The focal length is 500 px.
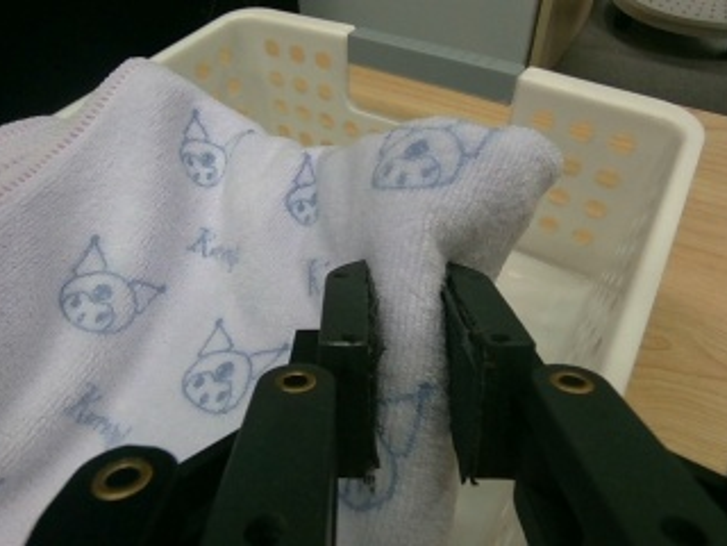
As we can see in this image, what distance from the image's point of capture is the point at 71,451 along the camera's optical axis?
0.340 ft

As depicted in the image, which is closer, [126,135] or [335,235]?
[335,235]

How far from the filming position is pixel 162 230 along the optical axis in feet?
0.455

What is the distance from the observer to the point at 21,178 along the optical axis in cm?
12.2

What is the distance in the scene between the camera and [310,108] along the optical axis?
252mm

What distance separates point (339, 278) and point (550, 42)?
1.427 metres

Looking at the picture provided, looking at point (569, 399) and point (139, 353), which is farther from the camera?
point (139, 353)

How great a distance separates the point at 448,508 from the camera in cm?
8.4

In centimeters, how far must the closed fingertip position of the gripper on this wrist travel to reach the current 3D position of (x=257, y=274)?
3.8

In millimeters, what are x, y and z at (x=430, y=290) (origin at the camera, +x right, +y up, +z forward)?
(12, -3, 86)

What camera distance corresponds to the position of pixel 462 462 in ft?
0.260

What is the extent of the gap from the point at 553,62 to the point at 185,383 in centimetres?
156.2

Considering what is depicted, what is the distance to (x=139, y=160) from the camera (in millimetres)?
143

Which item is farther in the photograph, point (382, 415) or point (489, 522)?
point (489, 522)

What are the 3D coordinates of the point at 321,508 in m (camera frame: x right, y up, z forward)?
(-0.004, -0.023, 0.048)

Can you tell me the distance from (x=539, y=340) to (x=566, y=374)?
5.65 inches

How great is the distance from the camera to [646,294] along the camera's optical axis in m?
0.119

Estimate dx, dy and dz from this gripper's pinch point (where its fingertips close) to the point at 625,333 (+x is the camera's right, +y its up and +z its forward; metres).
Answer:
(0.052, -0.007, 0.000)

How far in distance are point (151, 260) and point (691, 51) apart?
70.59 inches

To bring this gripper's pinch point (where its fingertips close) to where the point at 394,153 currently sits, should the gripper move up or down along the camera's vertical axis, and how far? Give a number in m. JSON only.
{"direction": "up", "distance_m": 0.029}

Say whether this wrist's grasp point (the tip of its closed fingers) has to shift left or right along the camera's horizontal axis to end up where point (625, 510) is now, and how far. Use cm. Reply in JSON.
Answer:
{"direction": "right", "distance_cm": 1.7}

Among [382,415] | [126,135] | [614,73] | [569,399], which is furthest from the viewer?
[614,73]

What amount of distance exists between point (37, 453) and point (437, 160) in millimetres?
99

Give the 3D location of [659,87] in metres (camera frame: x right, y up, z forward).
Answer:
(0.812, 0.508, 1.347)

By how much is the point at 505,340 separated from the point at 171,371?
0.082m

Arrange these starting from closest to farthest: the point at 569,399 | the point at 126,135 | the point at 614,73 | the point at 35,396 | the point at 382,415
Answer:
the point at 569,399, the point at 382,415, the point at 35,396, the point at 126,135, the point at 614,73

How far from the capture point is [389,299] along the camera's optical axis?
0.287ft
